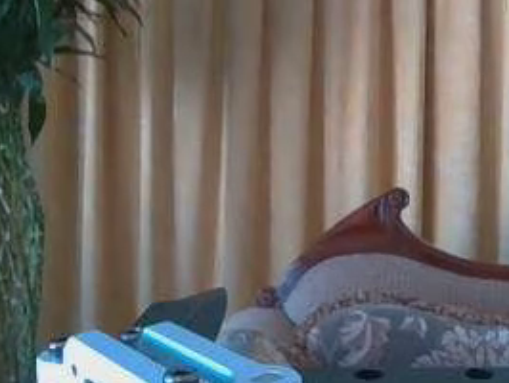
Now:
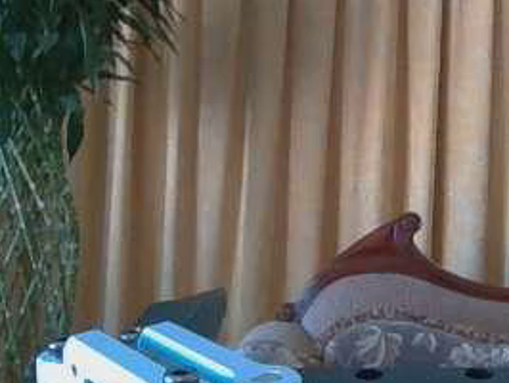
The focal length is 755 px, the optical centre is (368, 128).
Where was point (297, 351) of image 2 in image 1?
[277, 340]
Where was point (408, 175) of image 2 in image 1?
[395, 148]
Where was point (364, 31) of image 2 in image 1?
out of view
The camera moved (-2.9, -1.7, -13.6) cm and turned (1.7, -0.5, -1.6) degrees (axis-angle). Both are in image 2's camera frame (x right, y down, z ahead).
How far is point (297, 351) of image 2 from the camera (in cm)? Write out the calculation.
In image 1: (277, 340)
Lens distortion: small
With the camera's turn undone = (277, 340) rotated by (-1.7, 0.5, 1.6) degrees = (277, 362)
Parallax in x = 277 - 297 = -20 px
Pixels from centre = 277 - 368 = -91 px
Depth = (focal length * move right - pixels from centre * move ahead) / parallax = (755 * (-2.9) - (-91) * (-13.6)) / (-20) = (-2189.5 - 1237.6) / (-20) = -3427.1 / (-20) = 171.4 cm
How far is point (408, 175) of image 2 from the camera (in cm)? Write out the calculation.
In image 1: (395, 148)
Lens distortion: small
With the camera's turn undone = (395, 148) rotated by (-1.7, 0.5, 1.6) degrees = (401, 171)
Parallax in x = 401 - 408 = -7 px, too small to triangulate
Estimated depth: about 255.9 cm
